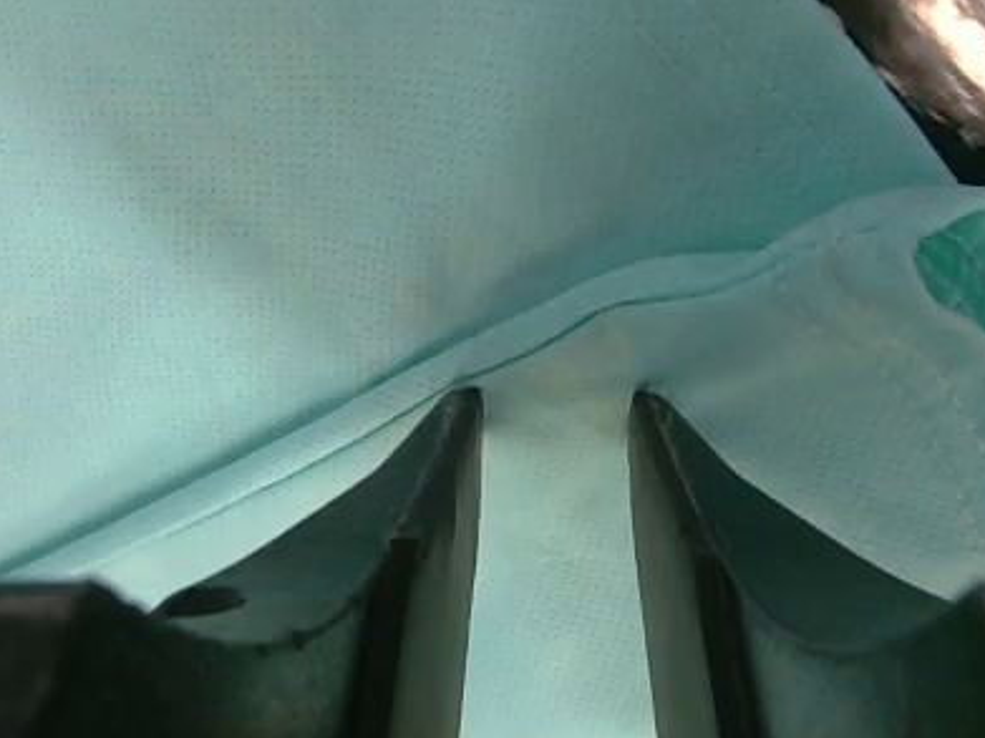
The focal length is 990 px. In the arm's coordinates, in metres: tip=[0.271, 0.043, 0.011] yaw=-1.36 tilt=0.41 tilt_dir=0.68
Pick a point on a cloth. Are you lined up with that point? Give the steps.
Cloth: at (265, 61)
Spot straight below the gripper: (557, 401)
Offset right in the picture ≈ -0.039 m
Offset up in the picture ≈ 0.052 m
Picture right, in the arm's axes = (cos(yaw), sin(yaw)) = (cos(-1.36), sin(-1.36)) = (0.209, -0.978)
Picture up, in the arm's axes = (-sin(yaw), cos(yaw)) = (0.978, 0.209)
Move = offset right × picture right + offset up × picture up = -0.039 × (0.209, -0.978) + 0.052 × (0.978, 0.209) = (0.043, 0.049) m
Goal = tip + move = (0.271, 0.043) + (0.043, 0.049) = (0.314, 0.092) m
Distance to move = √(0.043² + 0.049²) = 0.065 m
Lined up (within 0.02 m)? 0.065 ≥ 0.02, so no
